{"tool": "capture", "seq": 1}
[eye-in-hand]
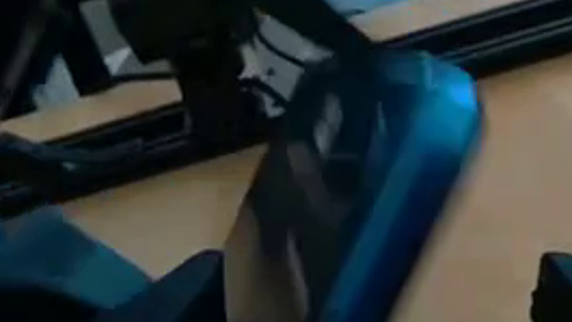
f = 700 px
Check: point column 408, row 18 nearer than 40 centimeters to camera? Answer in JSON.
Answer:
{"value": false}
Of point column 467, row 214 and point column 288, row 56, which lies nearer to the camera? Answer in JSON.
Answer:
{"value": "point column 467, row 214"}
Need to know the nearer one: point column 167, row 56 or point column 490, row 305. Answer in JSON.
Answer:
{"value": "point column 490, row 305"}
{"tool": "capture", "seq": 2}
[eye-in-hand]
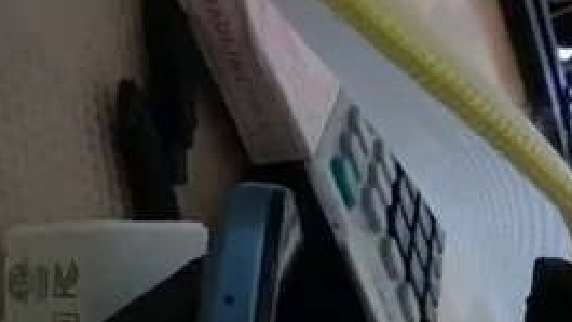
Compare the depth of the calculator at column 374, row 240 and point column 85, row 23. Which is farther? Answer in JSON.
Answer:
{"value": "calculator at column 374, row 240"}
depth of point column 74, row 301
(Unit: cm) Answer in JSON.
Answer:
{"value_cm": 12.6}
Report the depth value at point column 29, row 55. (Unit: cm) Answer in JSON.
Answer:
{"value_cm": 14.8}
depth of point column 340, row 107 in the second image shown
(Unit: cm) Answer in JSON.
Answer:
{"value_cm": 22.1}
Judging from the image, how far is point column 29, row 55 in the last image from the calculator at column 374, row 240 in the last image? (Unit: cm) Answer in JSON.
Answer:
{"value_cm": 11.6}
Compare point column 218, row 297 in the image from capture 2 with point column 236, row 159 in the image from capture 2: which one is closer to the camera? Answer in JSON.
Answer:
{"value": "point column 218, row 297 in the image from capture 2"}
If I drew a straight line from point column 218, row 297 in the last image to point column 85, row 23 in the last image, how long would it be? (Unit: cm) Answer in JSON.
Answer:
{"value_cm": 10.5}
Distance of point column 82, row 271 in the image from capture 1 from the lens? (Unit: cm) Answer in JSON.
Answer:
{"value_cm": 17.4}
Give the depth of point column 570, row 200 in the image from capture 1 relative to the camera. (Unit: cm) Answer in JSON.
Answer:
{"value_cm": 40.7}
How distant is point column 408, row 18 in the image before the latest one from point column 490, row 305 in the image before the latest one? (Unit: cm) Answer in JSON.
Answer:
{"value_cm": 34.5}
